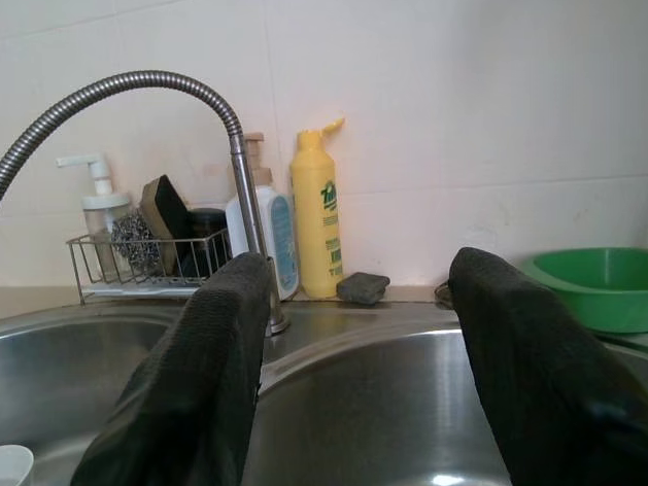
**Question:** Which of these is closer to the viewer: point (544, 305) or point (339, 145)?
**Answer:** Point (544, 305).

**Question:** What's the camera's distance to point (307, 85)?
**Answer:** 473 mm.

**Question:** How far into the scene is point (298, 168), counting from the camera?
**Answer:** 457 mm.

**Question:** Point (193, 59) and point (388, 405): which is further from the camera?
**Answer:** Point (193, 59).

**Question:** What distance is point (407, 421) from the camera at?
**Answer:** 379 mm.

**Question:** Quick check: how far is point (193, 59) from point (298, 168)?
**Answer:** 197 mm.

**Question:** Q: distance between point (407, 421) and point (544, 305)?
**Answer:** 348 mm.

